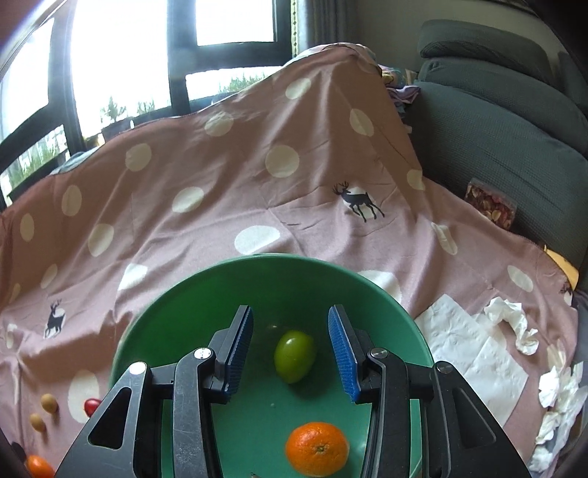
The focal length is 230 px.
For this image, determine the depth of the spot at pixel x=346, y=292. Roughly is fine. 0.16 metres
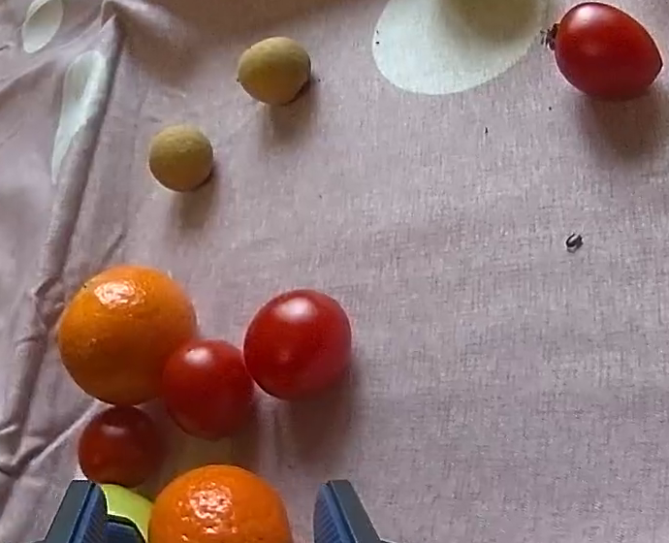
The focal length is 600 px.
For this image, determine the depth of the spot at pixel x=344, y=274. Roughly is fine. 0.18 metres
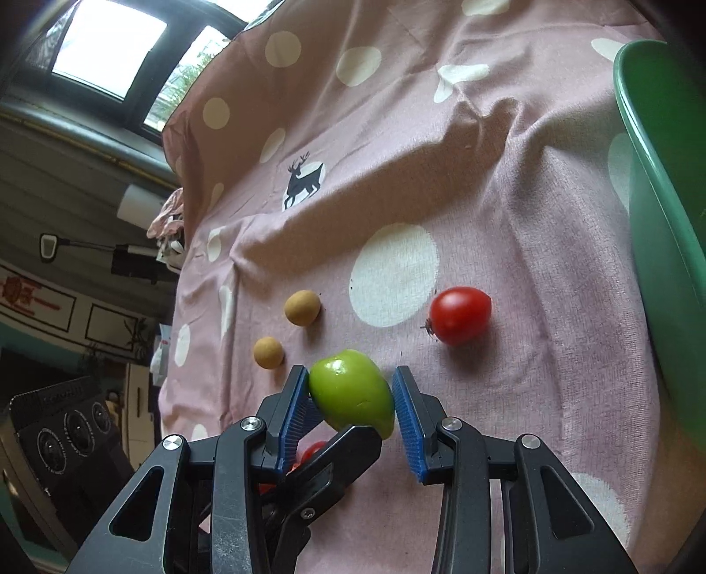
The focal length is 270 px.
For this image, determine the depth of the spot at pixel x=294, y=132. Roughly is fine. 0.33 metres
